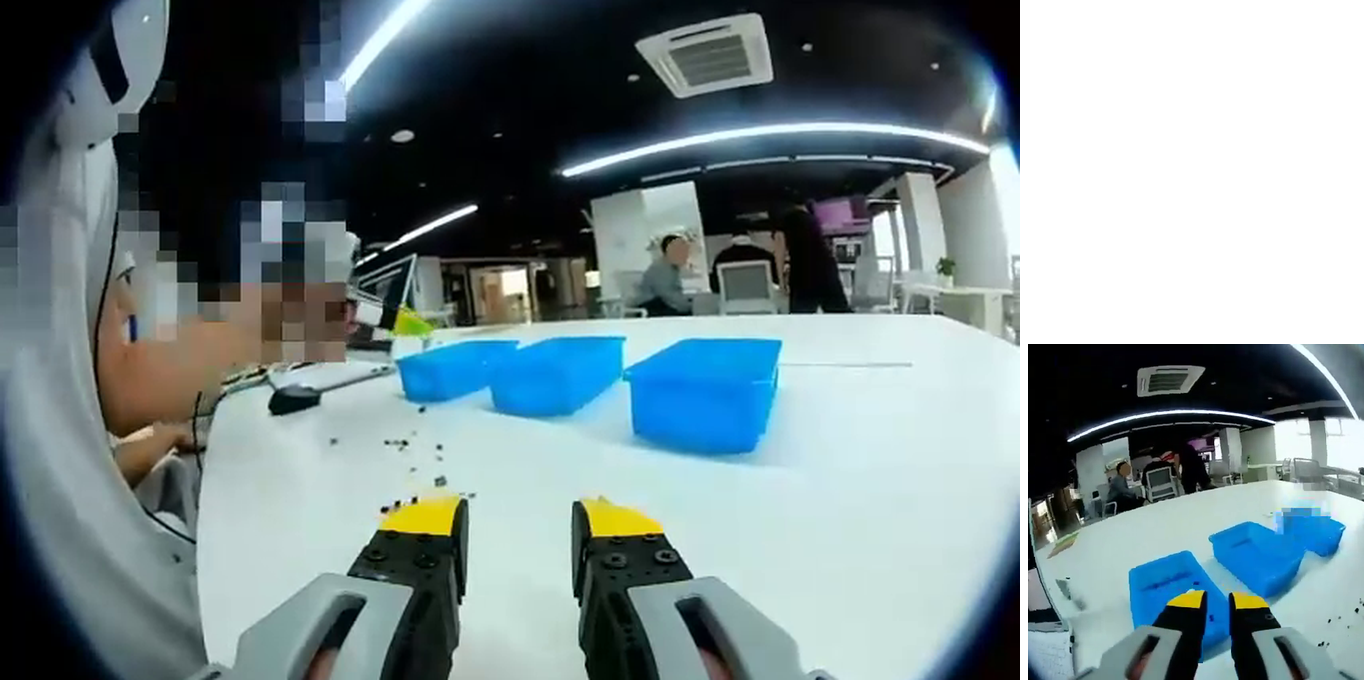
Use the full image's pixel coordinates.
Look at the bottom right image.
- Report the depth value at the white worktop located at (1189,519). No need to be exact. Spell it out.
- fifty-six centimetres
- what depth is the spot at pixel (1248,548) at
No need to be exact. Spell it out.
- thirty-two centimetres
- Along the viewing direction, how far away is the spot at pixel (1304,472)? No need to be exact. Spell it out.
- one hundred sixty-eight centimetres
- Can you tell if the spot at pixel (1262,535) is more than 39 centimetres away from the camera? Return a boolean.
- false
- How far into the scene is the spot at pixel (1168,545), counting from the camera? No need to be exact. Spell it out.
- forty centimetres
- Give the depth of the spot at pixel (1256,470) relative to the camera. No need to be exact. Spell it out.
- three hundred eighty-seven centimetres
